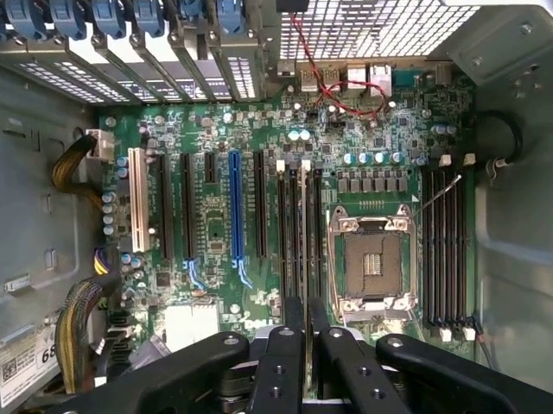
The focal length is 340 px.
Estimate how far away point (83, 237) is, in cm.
26.9
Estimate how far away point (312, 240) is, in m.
0.289
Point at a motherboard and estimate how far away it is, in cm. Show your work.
Location: (243, 207)
Edges: (103, 216), (473, 213)
Apparent size = √((473 − 103)² + (216 − 213)²) = 370 px
Real size ≈ 31.5 cm
Distance = focal length × real size / apparent size = 340 × 31.5 / 370 = 28.9 cm
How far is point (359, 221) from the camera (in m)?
0.290
